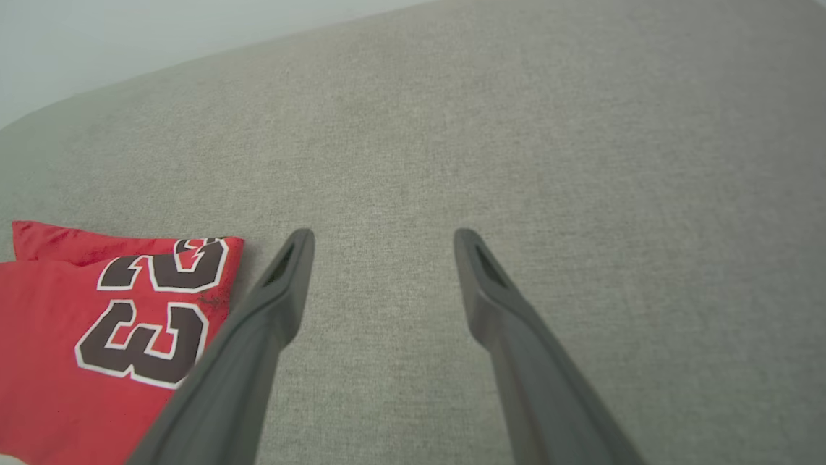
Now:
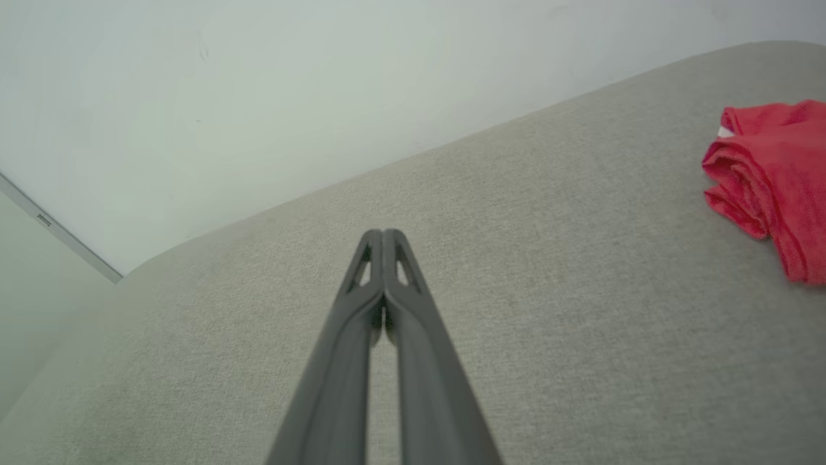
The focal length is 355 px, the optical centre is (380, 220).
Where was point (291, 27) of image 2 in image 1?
out of view
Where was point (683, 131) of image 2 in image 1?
[614, 35]
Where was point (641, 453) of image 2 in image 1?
hidden
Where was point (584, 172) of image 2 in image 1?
[507, 64]
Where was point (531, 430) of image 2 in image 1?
[395, 311]
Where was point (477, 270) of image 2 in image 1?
[376, 156]
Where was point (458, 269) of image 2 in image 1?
[358, 153]
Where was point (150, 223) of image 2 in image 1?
[24, 72]
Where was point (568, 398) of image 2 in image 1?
[434, 284]
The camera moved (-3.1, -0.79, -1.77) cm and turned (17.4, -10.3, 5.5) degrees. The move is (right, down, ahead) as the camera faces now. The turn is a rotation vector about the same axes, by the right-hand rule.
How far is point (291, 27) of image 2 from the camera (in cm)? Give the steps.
Match in image 1: out of view, so can't triangulate
Depth: about 57.2 cm
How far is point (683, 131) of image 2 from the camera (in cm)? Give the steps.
Match in image 1: (614, 35)
Lens distortion: too large to triangulate
Depth: about 29.0 cm
